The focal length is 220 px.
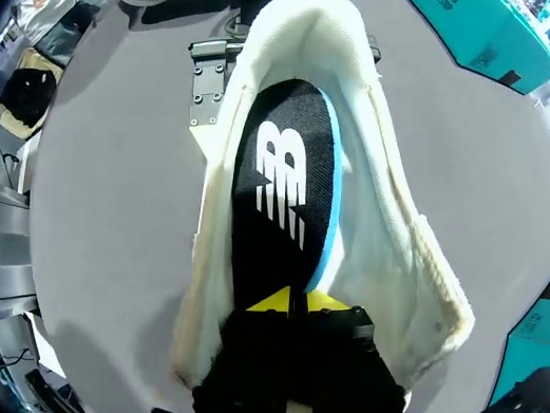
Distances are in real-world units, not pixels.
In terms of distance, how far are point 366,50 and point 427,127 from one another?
0.164 meters

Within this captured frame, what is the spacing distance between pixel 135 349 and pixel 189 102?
0.734ft

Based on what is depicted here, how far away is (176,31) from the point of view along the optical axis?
0.191 metres

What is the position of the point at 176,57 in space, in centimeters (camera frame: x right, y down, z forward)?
(-10.9, -15.6, 18.3)

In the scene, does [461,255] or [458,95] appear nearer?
[461,255]

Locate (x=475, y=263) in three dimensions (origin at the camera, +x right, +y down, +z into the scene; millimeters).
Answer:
(202, 60, 154)

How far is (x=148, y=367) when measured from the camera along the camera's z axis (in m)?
0.138

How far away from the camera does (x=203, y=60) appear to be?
118 millimetres

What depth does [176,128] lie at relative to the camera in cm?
17.0

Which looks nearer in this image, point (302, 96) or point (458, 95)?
point (302, 96)

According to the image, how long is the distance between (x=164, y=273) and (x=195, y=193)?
6.6 centimetres

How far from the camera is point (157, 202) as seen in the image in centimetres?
16.0

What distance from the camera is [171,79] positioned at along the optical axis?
178 millimetres

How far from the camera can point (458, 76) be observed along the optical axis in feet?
0.621

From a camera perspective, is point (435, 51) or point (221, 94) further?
point (435, 51)

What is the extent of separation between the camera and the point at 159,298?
149 mm

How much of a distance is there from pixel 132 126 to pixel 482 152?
14.93 inches
